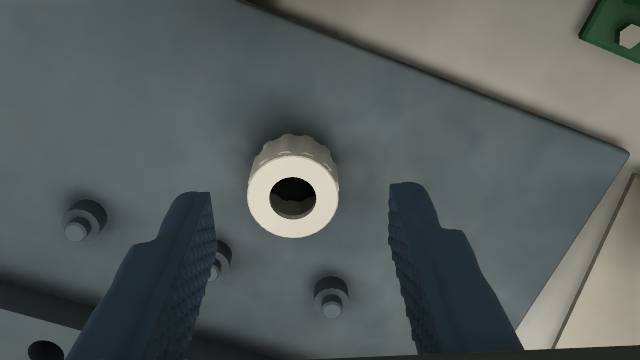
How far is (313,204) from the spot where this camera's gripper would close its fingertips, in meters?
0.075

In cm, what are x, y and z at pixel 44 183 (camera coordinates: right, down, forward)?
(-12.4, 0.2, 24.1)

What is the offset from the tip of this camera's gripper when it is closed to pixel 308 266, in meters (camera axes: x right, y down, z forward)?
(0.000, 0.031, 0.098)

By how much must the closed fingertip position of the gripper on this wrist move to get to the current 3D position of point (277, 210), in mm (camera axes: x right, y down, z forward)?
(-12, 2, 60)

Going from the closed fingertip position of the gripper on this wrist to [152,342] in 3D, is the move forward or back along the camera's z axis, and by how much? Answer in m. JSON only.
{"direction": "back", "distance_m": 0.062}

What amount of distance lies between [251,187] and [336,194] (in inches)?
1.35

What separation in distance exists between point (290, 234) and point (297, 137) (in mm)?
42

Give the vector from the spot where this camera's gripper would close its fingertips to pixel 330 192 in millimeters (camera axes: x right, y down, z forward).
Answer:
(10, -6, 53)

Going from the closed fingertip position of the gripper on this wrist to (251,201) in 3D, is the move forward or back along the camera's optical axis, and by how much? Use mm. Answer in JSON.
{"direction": "forward", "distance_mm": 54}

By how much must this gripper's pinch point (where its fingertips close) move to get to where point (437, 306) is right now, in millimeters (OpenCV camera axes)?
(29, 14, -58)

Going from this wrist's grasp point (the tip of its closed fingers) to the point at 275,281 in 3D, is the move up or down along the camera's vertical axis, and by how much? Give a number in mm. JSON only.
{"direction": "down", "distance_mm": 39}

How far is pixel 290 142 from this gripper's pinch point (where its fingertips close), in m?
0.066

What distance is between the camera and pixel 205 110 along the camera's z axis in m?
0.229

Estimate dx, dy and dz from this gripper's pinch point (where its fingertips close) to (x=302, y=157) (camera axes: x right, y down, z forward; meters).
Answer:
(-0.001, -0.020, 0.047)

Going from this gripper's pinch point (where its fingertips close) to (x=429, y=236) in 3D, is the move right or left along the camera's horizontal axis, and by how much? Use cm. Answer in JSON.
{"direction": "right", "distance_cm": 3.2}

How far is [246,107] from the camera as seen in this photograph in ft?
0.750

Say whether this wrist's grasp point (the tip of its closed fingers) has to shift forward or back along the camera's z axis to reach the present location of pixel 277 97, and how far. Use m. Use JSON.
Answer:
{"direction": "forward", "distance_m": 0.064}

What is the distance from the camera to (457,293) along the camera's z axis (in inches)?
4.23

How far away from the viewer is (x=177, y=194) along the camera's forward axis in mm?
245

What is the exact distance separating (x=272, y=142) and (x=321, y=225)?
0.138 ft
